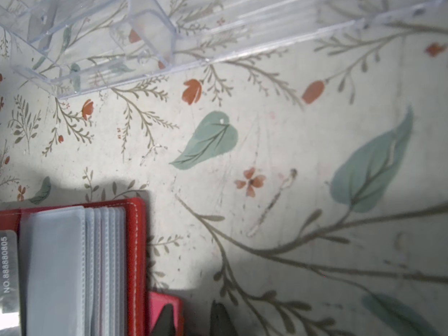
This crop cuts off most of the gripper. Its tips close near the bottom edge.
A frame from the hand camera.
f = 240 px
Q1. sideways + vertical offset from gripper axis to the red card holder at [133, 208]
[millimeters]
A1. left: 32 millimeters, up: 25 millimeters

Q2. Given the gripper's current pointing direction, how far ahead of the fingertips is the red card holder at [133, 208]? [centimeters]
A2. 4 centimeters

